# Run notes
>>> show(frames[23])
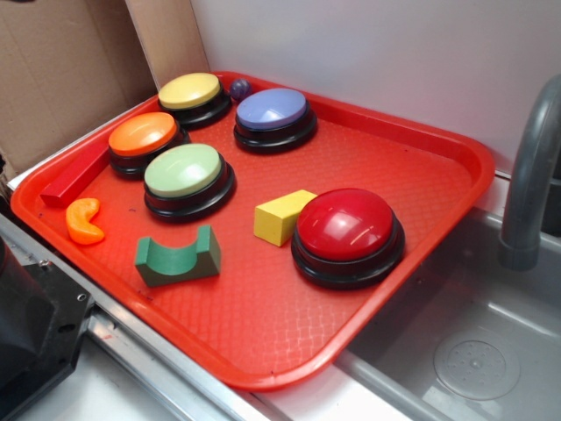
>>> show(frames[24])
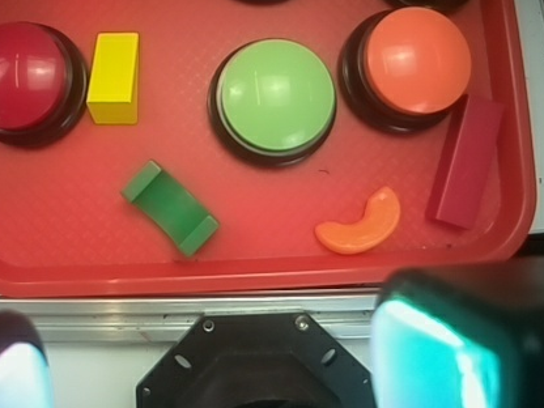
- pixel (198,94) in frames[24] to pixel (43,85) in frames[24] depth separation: 47 millimeters
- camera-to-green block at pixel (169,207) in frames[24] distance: 267 millimeters
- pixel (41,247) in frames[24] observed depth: 275 millimeters
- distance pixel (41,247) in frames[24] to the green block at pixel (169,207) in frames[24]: 96 millimeters
